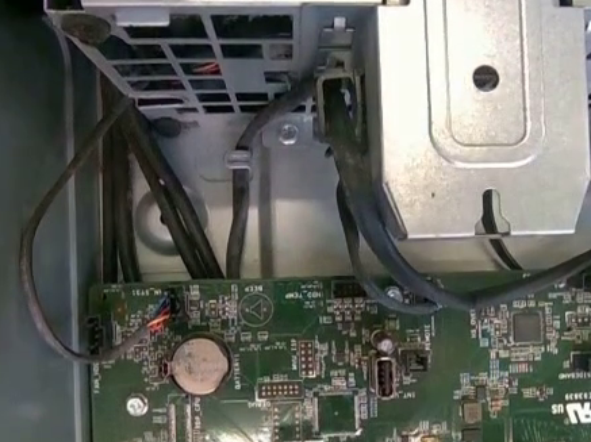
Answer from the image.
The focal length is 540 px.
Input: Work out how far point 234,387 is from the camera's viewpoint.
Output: 19.4 cm
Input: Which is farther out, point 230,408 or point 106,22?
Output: point 230,408
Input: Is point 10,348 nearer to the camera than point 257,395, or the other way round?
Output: point 10,348
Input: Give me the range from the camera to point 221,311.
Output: 19.7 cm
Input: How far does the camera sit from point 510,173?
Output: 11.8 cm
